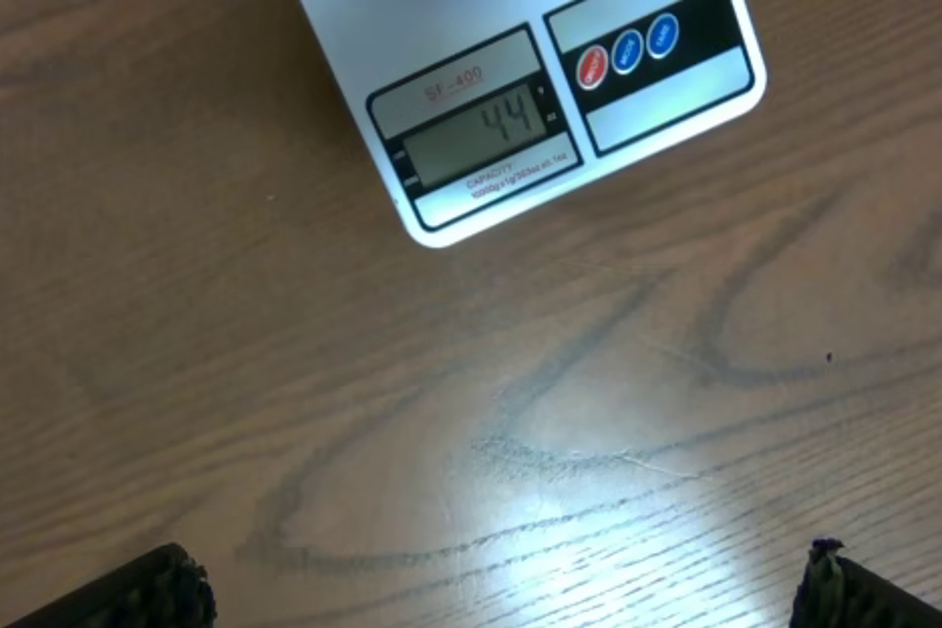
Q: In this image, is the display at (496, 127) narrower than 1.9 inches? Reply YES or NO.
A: YES.
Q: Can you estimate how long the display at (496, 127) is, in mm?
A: 51 millimetres.
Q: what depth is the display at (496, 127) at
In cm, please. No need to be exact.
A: 25 centimetres.
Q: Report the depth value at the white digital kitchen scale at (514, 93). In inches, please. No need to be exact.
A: 10 inches.
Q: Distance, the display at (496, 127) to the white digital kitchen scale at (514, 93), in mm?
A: 14 millimetres.
